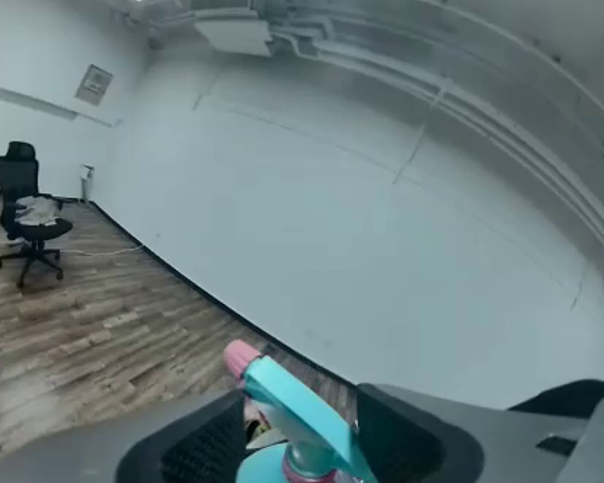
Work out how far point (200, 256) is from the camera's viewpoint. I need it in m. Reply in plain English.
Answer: Point (200, 256) appears at a camera distance of 3.19 metres.
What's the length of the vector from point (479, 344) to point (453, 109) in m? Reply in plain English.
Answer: The estimated distance from point (453, 109) to point (479, 344) is 2.81 metres.
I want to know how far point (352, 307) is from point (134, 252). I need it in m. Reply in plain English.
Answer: Point (134, 252) lies at a distance from point (352, 307) of about 3.68 metres.
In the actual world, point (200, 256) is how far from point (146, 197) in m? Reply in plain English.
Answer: The segment joining point (200, 256) and point (146, 197) has a length of 1.65 metres.
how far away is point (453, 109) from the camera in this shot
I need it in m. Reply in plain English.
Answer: The depth of point (453, 109) is 1.93 metres.
